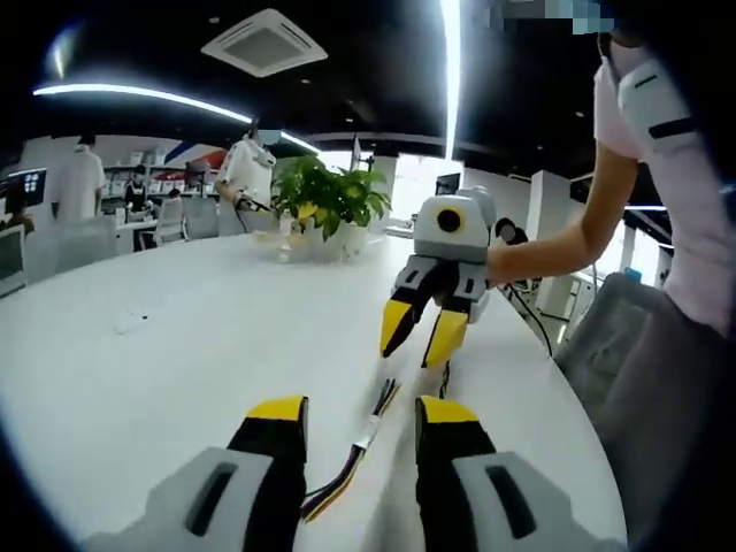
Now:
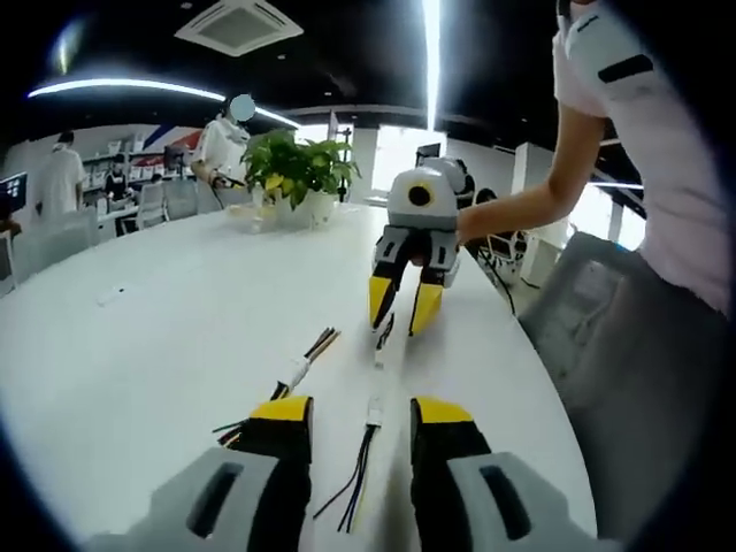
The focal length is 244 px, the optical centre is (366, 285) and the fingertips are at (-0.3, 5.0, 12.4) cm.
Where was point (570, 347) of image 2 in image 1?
[602, 382]
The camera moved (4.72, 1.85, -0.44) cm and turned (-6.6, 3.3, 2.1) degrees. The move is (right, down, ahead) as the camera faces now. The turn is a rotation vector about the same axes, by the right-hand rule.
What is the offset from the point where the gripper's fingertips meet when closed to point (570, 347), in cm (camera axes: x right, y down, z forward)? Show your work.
Same point in image 1: (602, 382)
Lens distortion: too large to triangulate
Depth by eye ≈ 21.1 cm
Right of the camera ≈ 24.9 cm
Down from the camera ≈ 7.6 cm
Offset = (right, down, depth) - fingertips = (24.9, 7.6, 21.1) - (-0.3, 5.0, 12.4) = (25.2, 2.6, 8.7) cm
Between the fingers? no
